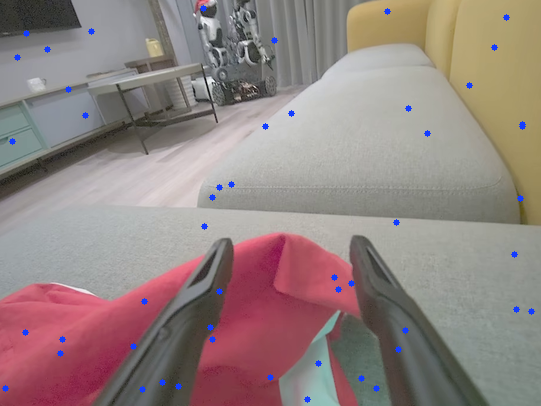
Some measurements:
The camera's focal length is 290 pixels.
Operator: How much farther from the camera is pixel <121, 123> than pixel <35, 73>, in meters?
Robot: about 0.56m
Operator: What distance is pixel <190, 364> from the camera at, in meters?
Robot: about 0.07m
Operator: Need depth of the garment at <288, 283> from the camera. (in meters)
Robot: about 0.12m
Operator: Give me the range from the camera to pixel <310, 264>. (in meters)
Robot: about 0.12m
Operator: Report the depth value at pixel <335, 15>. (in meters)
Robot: about 3.17m
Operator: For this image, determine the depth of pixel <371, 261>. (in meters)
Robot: about 0.09m
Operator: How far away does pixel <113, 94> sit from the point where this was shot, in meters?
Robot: about 2.52m
